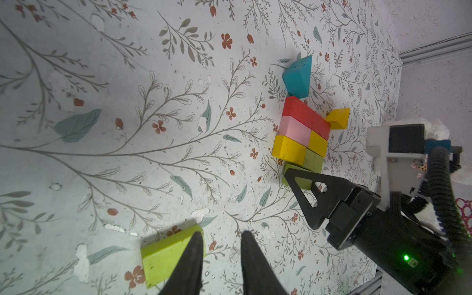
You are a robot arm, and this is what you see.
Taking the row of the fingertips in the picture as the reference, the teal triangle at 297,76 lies above it.
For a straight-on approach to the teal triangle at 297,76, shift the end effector 10.3 cm right and 6.5 cm up.
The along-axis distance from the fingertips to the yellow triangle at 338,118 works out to 22.6 cm.
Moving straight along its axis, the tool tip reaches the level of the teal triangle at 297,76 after 18.8 cm.
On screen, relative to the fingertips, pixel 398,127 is higher.
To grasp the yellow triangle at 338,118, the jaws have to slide right.
